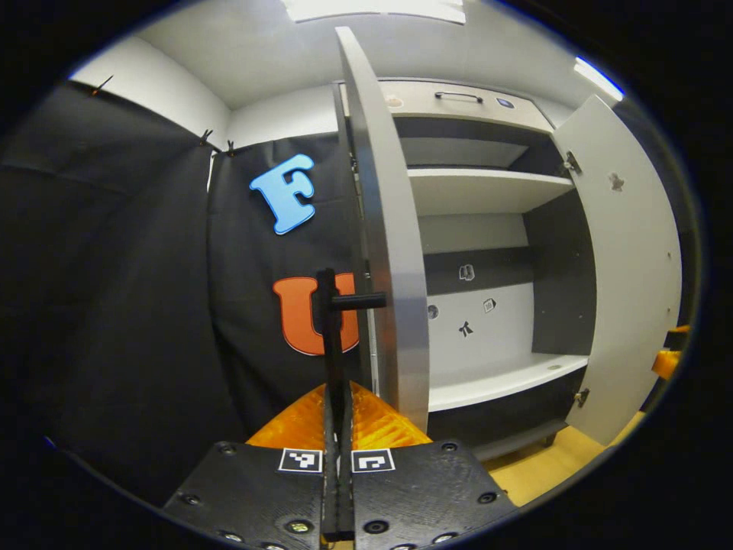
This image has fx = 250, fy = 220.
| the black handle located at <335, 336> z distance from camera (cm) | 12.2 |
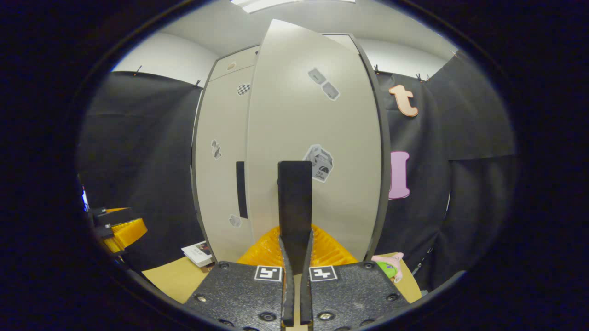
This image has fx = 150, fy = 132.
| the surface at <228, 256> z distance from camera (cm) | 39.0 |
